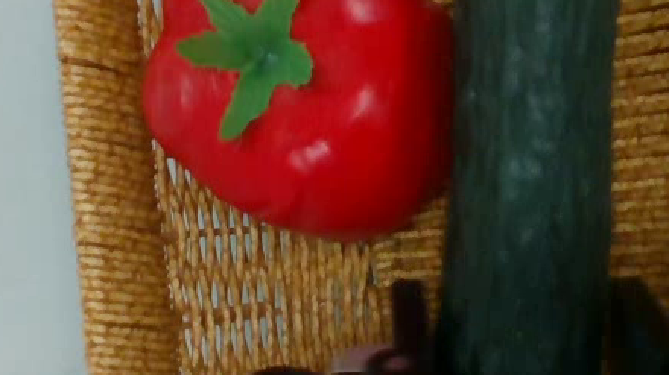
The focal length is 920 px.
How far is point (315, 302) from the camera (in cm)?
25.7
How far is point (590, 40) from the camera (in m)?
0.17
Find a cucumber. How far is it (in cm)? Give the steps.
Position in the image: (534, 149)
Edge pixels: (455, 161), (610, 167)
Span in pixels = √((610 − 455)² + (167 − 161)²) = 155 px
True span ≈ 2.9 cm
Distance from the camera = focal length × true span ÷ span in pixels = 920 × 2.9 ÷ 155 = 17.2 cm
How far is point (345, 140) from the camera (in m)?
0.20
